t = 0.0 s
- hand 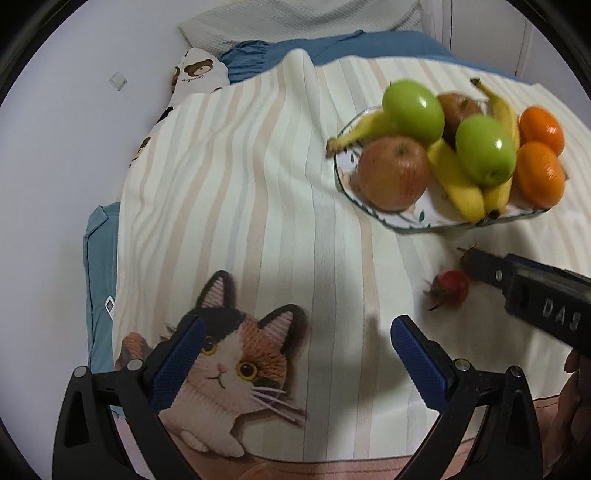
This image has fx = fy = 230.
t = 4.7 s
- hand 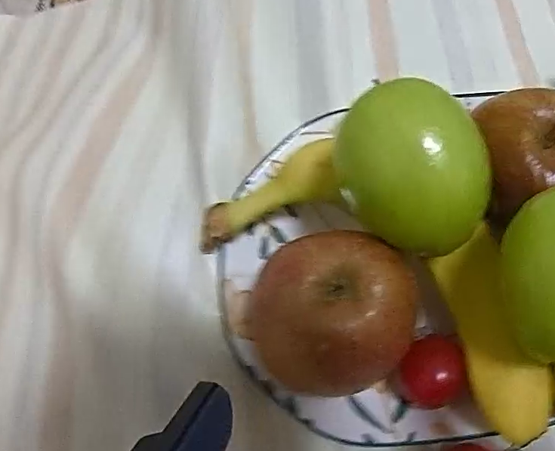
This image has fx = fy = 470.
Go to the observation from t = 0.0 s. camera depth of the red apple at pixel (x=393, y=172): 15 cm.
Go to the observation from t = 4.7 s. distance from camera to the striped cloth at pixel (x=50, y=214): 20 cm.
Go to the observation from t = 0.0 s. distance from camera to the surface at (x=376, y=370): 13 cm.
